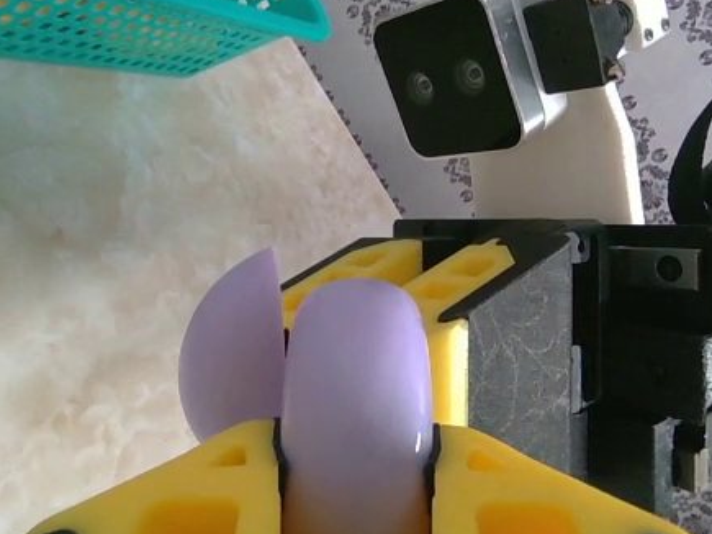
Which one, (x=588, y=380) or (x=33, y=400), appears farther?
(x=33, y=400)

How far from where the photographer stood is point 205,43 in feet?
1.27

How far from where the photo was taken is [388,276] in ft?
0.51

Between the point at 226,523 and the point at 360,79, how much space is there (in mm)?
681

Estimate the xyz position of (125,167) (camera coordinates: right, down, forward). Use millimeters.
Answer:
(-134, -58, 370)

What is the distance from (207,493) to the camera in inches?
2.94

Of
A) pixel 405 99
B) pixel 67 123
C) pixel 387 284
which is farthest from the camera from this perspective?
pixel 67 123

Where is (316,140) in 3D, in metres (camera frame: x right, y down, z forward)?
(-0.036, -0.115, 0.579)

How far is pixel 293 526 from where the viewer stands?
8.1 cm

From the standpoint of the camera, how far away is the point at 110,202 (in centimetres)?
34.9

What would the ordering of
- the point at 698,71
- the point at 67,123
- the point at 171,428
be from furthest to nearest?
the point at 698,71 → the point at 67,123 → the point at 171,428

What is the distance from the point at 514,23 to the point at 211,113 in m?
0.35

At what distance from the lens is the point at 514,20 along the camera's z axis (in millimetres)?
153

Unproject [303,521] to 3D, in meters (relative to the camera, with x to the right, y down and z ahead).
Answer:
(-0.006, 0.031, 0.081)

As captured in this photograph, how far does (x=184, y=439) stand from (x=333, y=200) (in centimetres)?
28.1

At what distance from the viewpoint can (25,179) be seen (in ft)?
1.02

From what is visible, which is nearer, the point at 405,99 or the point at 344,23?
the point at 405,99

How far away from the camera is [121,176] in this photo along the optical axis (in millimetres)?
364

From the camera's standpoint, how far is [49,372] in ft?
0.92

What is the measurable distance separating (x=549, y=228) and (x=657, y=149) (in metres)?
0.55

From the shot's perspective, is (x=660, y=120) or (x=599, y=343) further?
(x=660, y=120)

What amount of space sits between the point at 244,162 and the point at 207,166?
4.4 centimetres
